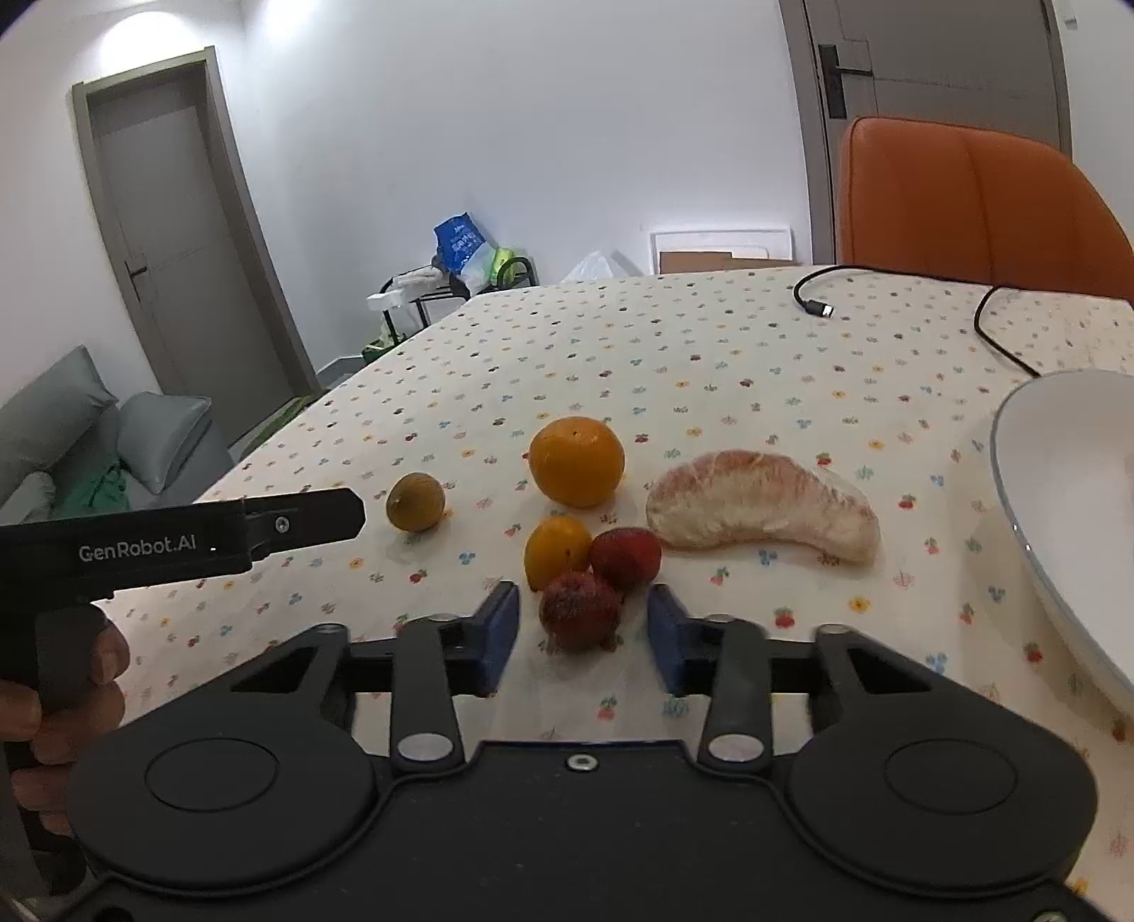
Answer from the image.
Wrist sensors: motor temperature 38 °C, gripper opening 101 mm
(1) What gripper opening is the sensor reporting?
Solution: 101 mm
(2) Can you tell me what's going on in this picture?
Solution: A black gripper is held over a table with a patterned cloth, where several small round fruits and a peeled citrus segment lie near a white bowl, with a room in the background.
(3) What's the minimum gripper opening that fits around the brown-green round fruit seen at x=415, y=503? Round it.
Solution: approx. 0.03 m
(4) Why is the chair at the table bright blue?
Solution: It isn't blue; it's orange-brown.
